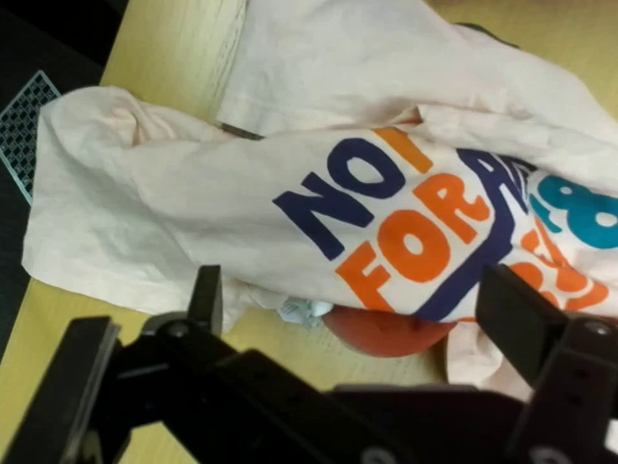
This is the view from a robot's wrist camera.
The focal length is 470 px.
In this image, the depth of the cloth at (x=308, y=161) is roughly twenty-four centimetres.
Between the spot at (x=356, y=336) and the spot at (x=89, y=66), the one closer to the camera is the spot at (x=356, y=336).
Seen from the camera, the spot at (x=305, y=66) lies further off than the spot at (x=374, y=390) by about sixteen centimetres.
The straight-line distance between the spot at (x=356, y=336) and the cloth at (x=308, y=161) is ten centimetres.
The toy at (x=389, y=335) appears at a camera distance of twenty-six centimetres.
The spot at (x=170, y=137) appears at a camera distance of thirty centimetres.
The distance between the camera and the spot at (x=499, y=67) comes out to twenty-four centimetres.
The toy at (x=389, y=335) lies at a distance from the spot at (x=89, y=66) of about one hundred one centimetres.
